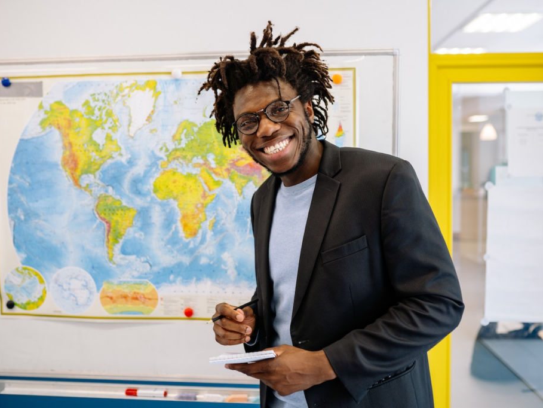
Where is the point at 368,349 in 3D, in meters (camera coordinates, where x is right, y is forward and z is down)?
(0.25, 0.96, 0.37)

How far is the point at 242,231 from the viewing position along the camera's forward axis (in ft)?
6.22

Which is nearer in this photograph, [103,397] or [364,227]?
[364,227]

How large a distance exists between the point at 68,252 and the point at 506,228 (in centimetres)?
223

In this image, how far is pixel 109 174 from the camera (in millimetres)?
1942

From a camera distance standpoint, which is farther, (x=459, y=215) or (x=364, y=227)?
(x=459, y=215)

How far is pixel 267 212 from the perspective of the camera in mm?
1317

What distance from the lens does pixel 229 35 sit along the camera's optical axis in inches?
73.1

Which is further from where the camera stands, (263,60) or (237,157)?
(237,157)

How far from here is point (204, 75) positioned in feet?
6.15

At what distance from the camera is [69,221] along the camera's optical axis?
1.97 meters

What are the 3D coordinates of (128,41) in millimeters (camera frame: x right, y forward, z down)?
(-719, 1910, -814)

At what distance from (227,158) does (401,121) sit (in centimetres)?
86

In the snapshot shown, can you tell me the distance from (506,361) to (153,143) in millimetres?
2159

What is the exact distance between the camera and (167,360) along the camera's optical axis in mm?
1950

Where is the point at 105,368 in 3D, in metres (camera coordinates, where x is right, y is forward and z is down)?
(-0.87, 1.99, 0.86)

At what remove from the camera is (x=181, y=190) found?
191 centimetres

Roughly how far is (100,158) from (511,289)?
2.18m

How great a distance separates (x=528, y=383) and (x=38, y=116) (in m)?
2.89

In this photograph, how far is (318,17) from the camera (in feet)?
5.93

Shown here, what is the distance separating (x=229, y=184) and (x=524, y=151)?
148 cm
